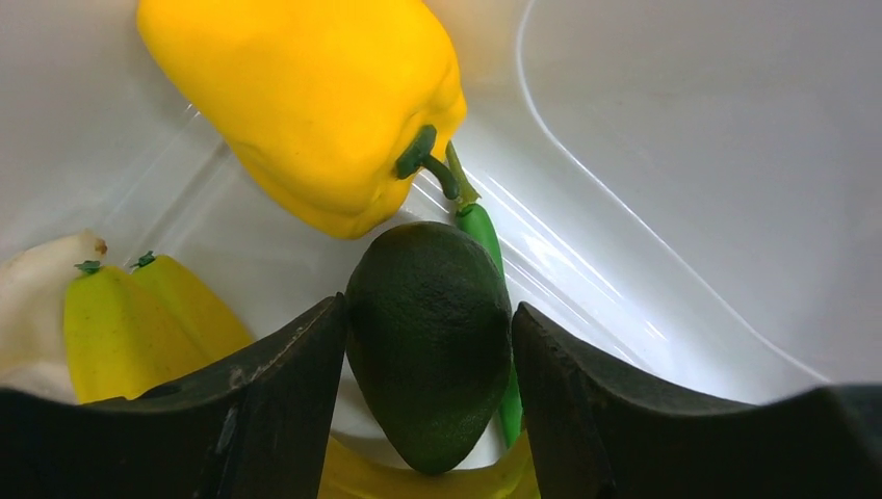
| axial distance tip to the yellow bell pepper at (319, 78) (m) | 0.025 |
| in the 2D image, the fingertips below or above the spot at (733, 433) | above |
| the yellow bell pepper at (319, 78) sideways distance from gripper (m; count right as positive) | -0.027 |
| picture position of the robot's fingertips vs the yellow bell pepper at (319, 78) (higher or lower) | lower |
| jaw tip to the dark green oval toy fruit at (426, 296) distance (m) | 0.018 |
